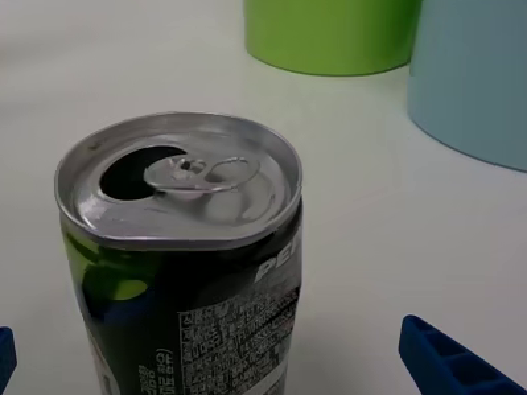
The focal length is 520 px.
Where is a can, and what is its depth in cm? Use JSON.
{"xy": [192, 383], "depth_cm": 11.0}
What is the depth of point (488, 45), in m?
0.272
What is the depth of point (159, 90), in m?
0.391
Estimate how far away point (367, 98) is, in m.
0.371
